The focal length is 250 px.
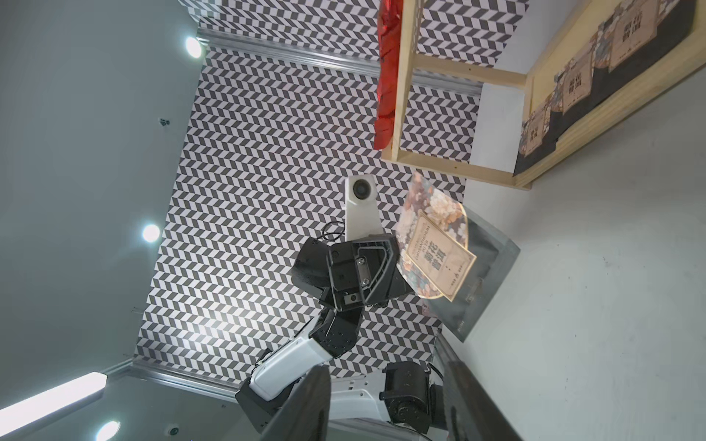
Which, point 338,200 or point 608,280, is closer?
point 608,280

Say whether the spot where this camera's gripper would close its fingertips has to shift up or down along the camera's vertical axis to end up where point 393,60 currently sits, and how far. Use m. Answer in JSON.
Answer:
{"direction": "up", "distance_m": 0.204}

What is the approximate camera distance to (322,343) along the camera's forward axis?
381 millimetres

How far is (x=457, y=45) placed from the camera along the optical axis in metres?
0.643

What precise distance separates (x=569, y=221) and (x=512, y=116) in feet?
0.906

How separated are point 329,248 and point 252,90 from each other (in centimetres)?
77.7

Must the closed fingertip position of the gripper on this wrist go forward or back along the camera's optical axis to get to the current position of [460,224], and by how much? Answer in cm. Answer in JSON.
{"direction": "forward", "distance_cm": 6.0}

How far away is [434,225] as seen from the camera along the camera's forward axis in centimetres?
17.1

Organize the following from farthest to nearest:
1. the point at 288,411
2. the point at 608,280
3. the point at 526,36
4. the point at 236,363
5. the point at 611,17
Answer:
the point at 236,363
the point at 526,36
the point at 611,17
the point at 608,280
the point at 288,411

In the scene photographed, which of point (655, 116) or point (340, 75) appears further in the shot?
point (340, 75)

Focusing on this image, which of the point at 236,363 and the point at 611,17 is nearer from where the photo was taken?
the point at 611,17

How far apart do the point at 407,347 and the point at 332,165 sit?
22.20 inches

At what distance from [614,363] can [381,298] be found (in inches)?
7.29

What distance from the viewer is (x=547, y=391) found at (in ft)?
0.790

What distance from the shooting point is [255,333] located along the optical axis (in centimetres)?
77.6

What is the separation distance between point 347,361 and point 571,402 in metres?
0.610

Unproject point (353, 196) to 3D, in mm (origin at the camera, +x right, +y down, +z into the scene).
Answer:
(-15, -35, 287)

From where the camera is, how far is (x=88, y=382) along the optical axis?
730 mm

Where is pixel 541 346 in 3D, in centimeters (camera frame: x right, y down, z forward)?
(18.3, 11.5, 25.8)

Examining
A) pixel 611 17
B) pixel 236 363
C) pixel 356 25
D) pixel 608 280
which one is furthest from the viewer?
pixel 236 363

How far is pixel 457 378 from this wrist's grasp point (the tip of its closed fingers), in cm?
3.4

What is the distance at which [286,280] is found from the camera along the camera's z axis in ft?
2.539

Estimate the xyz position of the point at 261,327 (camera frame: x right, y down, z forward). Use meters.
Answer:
(-0.333, 0.292, 0.775)

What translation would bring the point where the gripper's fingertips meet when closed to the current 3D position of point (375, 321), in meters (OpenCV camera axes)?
(0.028, 0.205, 0.638)

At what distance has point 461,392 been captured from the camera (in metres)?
0.073

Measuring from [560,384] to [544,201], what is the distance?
180mm

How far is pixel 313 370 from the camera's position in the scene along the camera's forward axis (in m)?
0.087
